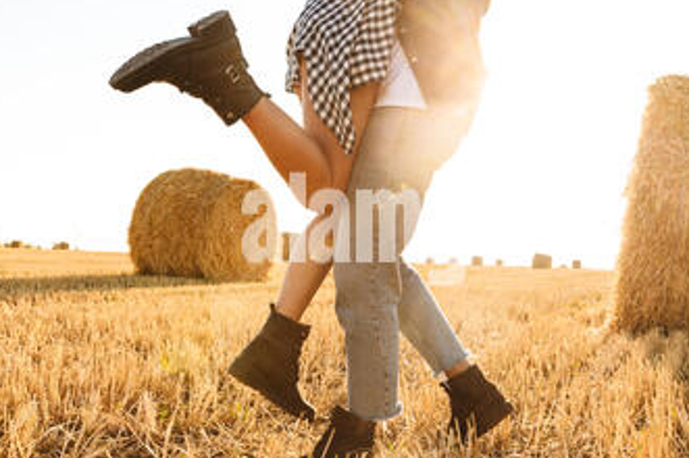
What is the length of the black ankle boot located at (x=198, y=69) at its widest or tallest, whichever is longer?
Answer: 0.30m.
how far away is the black ankle boot located at (x=198, y=69) from the camera in this shot
Answer: 1.62m.
How long is the boot sole located at (x=173, y=51) at its longest point?
Answer: 0.28m.
